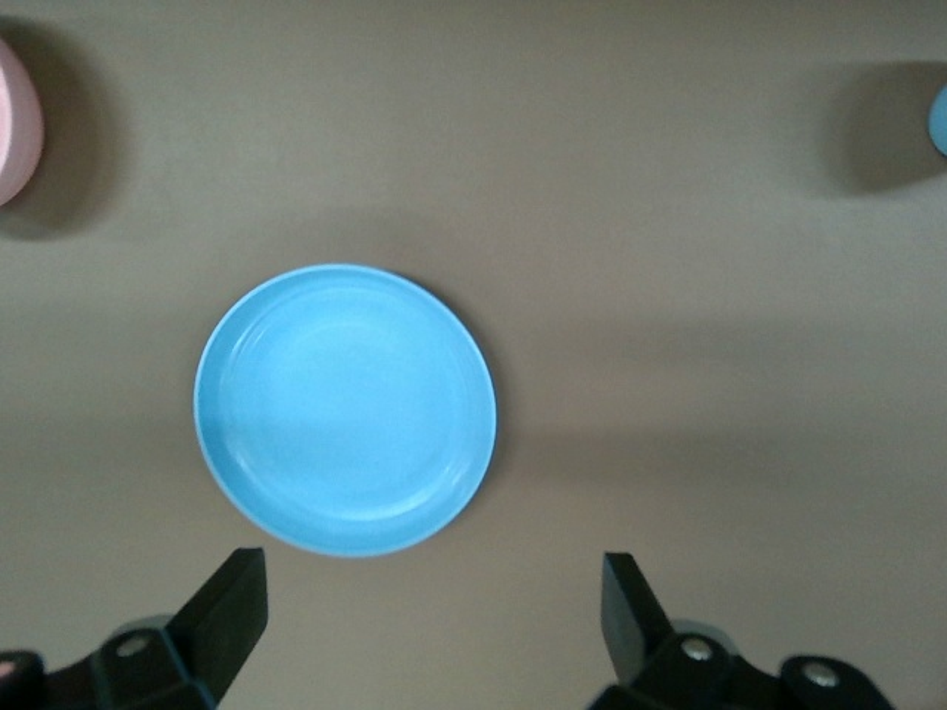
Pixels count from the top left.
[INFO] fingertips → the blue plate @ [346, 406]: 9.6 inches.
